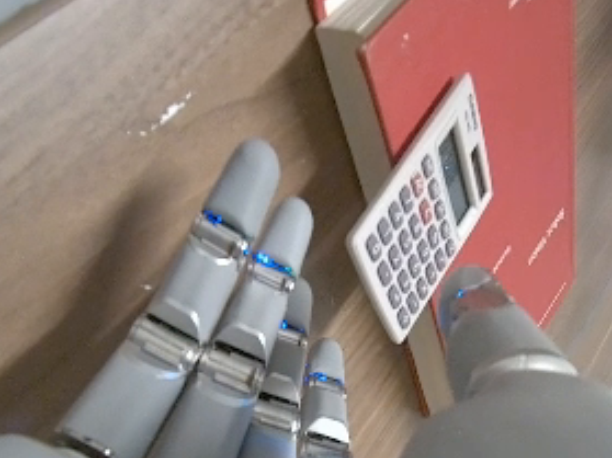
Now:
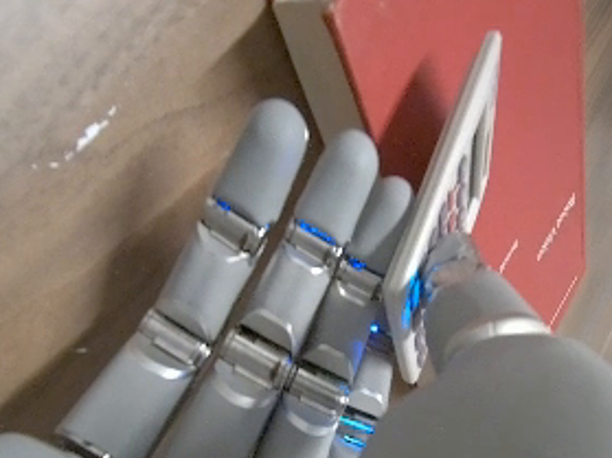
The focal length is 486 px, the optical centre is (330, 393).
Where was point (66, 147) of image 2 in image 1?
[153, 120]
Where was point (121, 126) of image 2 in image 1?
[194, 108]
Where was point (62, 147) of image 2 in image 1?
[150, 120]
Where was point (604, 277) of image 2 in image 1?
[593, 295]
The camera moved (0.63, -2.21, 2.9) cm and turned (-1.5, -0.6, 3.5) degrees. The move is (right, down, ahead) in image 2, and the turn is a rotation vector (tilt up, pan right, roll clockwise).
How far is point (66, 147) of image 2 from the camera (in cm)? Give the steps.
Same point in image 1: (153, 120)
Lens distortion: small, but non-square pixels can throw off triangulation
Estimated depth ≈ 11.6 cm
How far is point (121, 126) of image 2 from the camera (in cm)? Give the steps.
Same point in image 1: (194, 108)
Lens distortion: small, but non-square pixels can throw off triangulation
Estimated depth ≈ 12.4 cm
